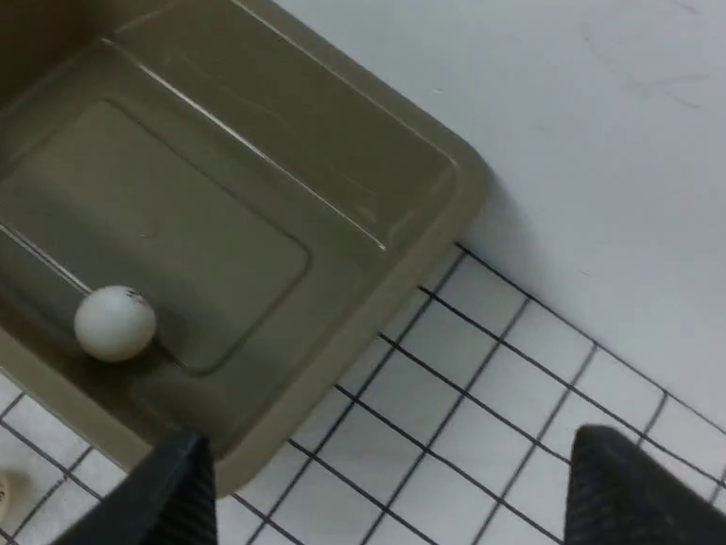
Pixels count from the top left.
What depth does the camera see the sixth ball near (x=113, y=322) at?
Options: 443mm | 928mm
443mm
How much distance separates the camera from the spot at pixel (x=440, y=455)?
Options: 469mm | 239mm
469mm
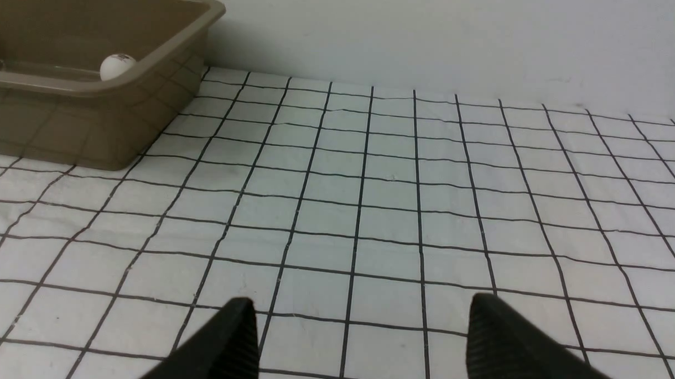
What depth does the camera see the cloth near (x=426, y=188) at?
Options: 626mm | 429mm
429mm
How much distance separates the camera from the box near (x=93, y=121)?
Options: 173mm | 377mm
377mm
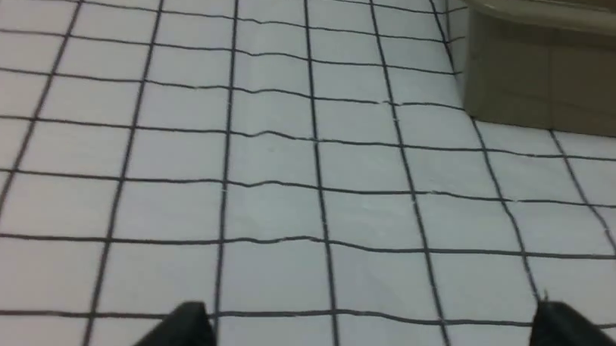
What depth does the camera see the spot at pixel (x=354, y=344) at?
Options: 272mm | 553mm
272mm
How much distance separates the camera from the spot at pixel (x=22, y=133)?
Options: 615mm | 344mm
344mm
